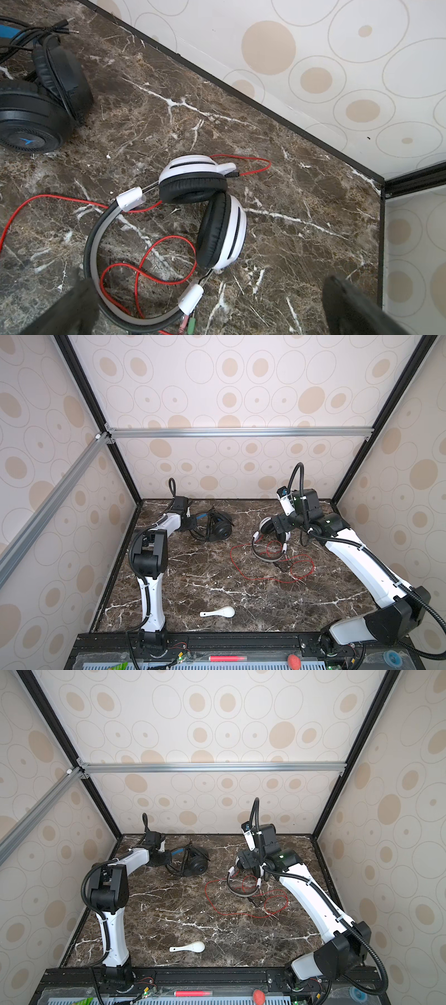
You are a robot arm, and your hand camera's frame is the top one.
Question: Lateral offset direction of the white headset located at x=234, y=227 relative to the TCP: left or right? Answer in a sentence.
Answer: To reach the white headset located at x=234, y=227, the hand has to go right.

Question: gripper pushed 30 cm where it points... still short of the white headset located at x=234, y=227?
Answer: no

